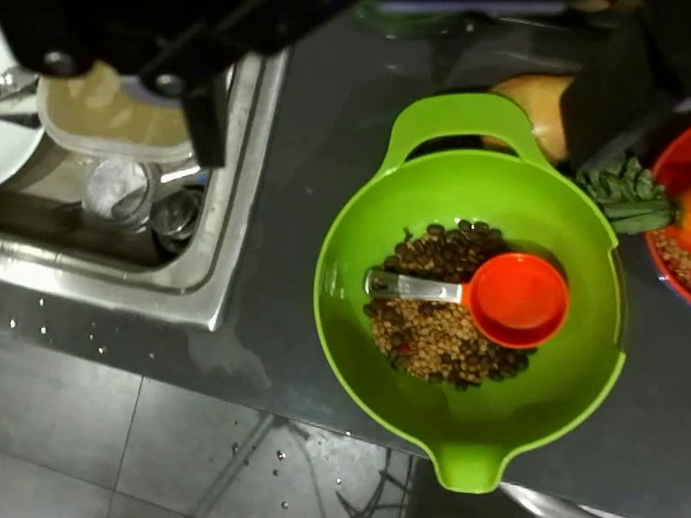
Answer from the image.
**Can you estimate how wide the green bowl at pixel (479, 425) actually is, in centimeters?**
20.6 cm

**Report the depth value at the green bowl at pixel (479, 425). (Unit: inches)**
17.5 in

